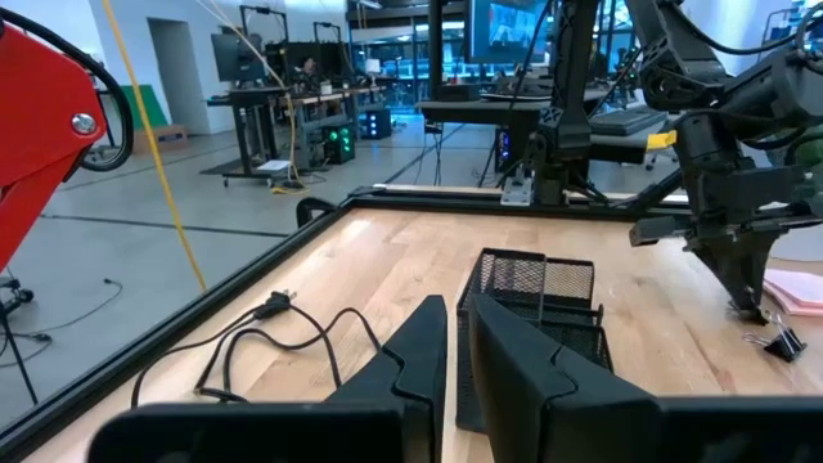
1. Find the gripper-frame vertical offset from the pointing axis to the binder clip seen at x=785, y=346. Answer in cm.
down 15.8 centimetres
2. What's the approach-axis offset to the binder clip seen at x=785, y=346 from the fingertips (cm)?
around 21.0 centimetres
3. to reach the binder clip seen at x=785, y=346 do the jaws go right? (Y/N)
Y
